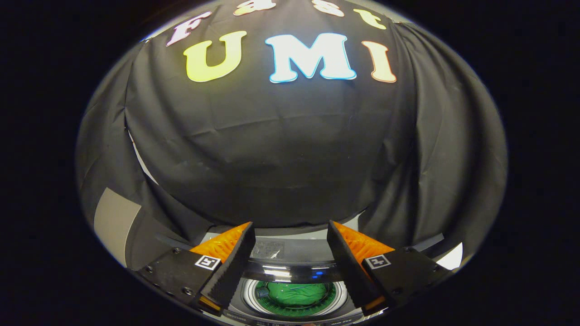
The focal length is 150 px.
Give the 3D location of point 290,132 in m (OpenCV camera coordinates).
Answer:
(-0.015, -0.178, 0.607)

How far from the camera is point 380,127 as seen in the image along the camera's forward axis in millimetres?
627

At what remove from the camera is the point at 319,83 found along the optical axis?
0.49m

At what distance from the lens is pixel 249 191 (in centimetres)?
77.7

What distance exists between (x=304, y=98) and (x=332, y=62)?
0.768 feet

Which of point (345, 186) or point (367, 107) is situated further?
point (345, 186)

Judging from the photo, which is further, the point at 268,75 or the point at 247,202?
the point at 247,202

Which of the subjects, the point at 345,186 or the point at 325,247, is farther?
the point at 345,186

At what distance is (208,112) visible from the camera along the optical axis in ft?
1.75

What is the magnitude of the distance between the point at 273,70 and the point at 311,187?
67.1 centimetres

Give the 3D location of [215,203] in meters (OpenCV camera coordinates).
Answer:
(-0.487, 0.242, 0.813)

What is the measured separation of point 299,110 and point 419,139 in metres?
0.58

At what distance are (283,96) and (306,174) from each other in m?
0.43

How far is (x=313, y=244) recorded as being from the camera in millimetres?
312

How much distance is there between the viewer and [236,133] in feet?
1.96

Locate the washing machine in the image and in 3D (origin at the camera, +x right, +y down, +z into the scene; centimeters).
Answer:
(294, 253), at (0.2, 22.2, 28.8)

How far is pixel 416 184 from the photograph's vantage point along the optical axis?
1.832 feet

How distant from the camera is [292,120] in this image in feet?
1.90
